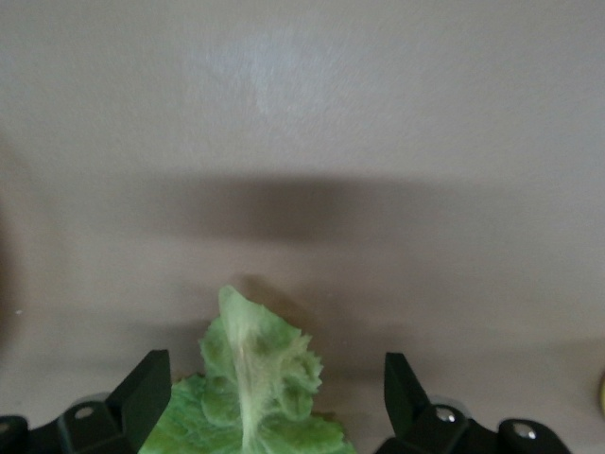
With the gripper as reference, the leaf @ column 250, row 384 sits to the left.
